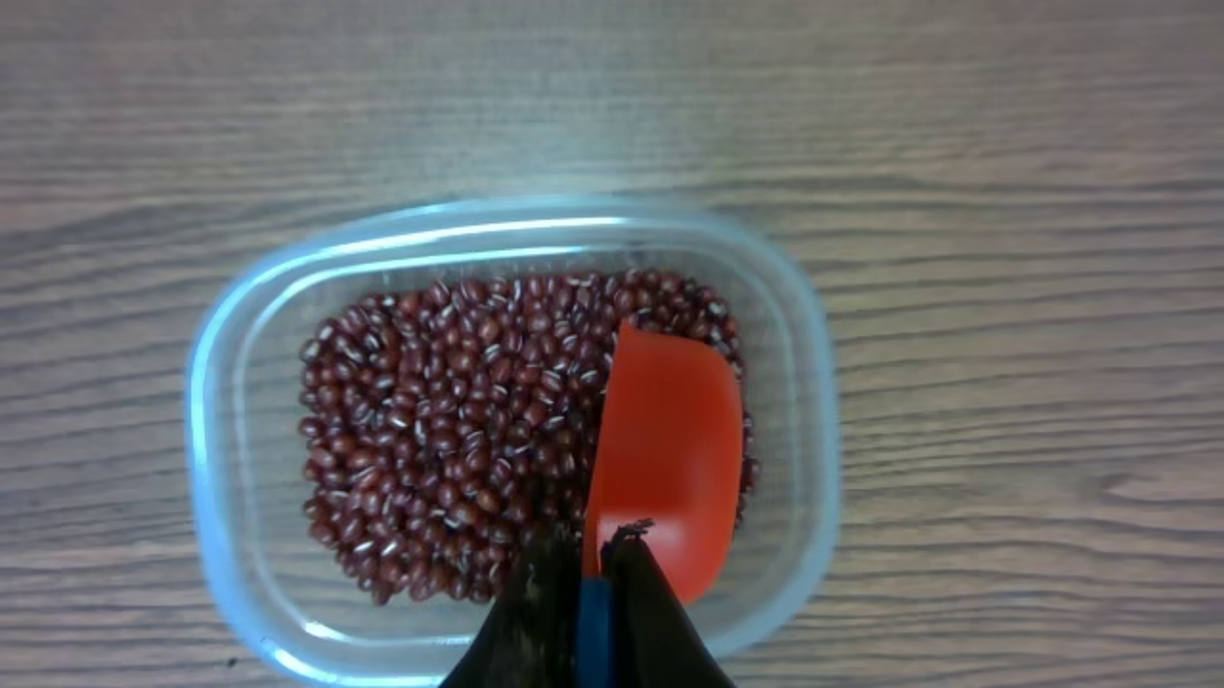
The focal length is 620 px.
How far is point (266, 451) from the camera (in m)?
0.172
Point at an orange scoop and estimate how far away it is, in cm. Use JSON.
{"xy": [664, 480], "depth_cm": 11.7}
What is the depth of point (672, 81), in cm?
22.4
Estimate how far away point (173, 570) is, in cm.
22.0
